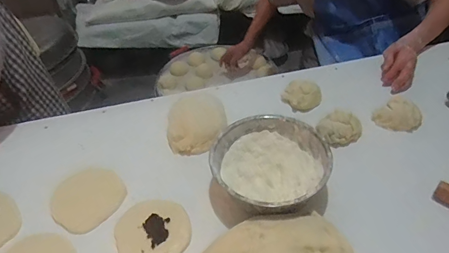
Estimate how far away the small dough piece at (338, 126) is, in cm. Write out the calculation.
Edge pixels: (328, 113), (353, 142)
Real size ≈ 7.9 cm
Size in pixels = √((353 − 328)² + (142 − 113)²) = 38 px
Focal length ≈ 370 px
Depth = focal length × real size ÷ size in pixels = 370 × 7.9 ÷ 38 = 76.9 cm
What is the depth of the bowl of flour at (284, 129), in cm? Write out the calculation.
Edge pixels: (208, 162), (332, 162)
Real size ≈ 22.2 cm
Size in pixels = 332 − 208 = 124 px
Depth = focal length × real size ÷ size in pixels = 370 × 22.2 ÷ 124 = 66.2 cm
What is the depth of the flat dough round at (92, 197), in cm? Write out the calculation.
Edge pixels: (55, 222), (117, 174)
Real size ≈ 14.3 cm
Size in pixels = √((117 − 55)² + (222 − 174)²) = 78 px
Depth = focal length × real size ÷ size in pixels = 370 × 14.3 ÷ 78 = 67.8 cm
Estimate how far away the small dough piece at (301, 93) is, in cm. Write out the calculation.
Edge pixels: (280, 95), (321, 95)
Real size ≈ 9.5 cm
Size in pixels = 321 − 280 = 41 px
Depth = focal length × real size ÷ size in pixels = 370 × 9.5 ÷ 41 = 85.7 cm
